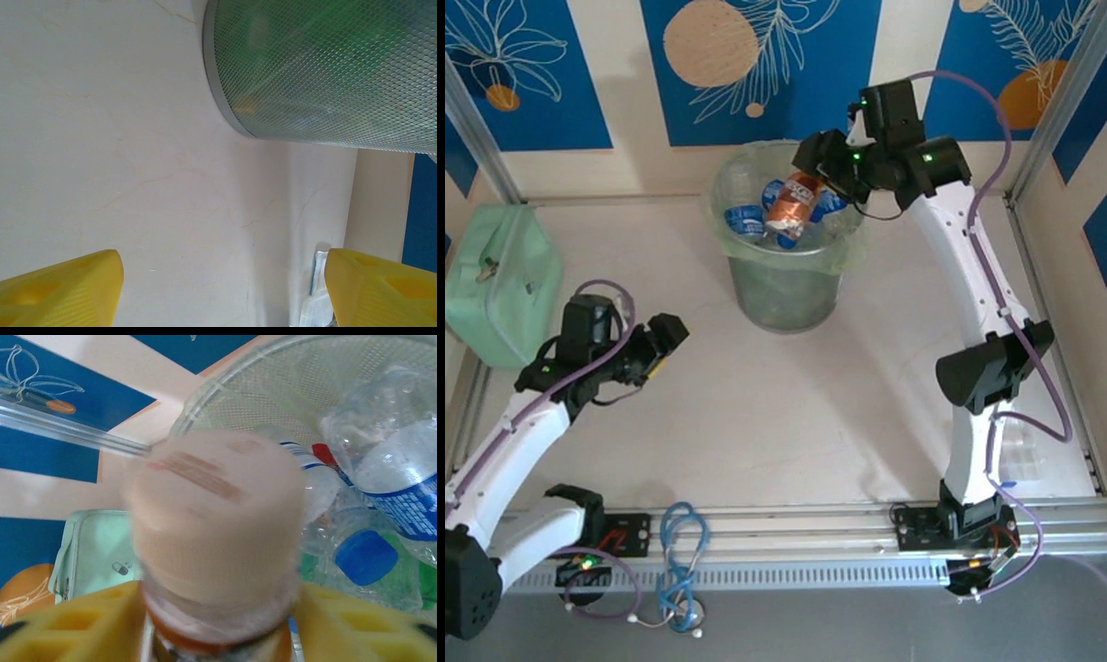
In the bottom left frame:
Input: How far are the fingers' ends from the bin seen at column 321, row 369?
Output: 15.6 centimeters.
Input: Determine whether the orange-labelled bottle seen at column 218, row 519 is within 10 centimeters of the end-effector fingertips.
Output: Yes.
